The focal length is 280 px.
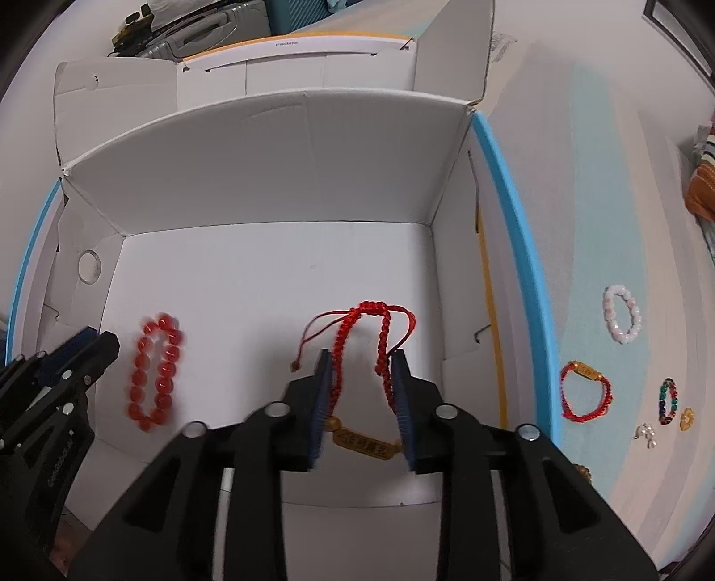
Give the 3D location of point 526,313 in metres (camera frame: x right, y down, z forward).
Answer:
(0.057, 0.008, 0.086)

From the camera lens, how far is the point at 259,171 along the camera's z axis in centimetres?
16.8

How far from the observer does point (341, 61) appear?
10.27 inches

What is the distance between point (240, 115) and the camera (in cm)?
12.3

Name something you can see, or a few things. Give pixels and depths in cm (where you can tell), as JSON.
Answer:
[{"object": "gold ring", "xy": [686, 419]}, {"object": "gold bead", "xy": [586, 393], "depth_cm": 17.1}, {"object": "open white cardboard box", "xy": [267, 178], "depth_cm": 17.4}, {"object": "white bead bracelet", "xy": [622, 320]}, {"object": "gold tag", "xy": [367, 442]}, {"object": "red braided cord bracelet", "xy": [367, 349]}]

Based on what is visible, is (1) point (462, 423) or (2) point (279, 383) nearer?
(1) point (462, 423)

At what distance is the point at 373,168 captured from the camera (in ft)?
0.556

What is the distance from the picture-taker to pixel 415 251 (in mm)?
216

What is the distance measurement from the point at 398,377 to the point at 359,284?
0.373 feet

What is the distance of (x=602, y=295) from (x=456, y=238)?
0.656 ft

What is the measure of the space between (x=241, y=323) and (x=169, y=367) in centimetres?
7.4

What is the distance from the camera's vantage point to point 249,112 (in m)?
0.123

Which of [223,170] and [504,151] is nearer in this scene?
[223,170]

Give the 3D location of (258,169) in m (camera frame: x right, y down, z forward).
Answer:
(-0.072, -0.084, 0.165)

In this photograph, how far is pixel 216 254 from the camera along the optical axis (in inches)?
8.31

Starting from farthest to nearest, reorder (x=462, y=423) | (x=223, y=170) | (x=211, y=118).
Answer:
(x=223, y=170) → (x=211, y=118) → (x=462, y=423)

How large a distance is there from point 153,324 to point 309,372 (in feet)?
0.480

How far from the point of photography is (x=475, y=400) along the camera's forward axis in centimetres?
12.7
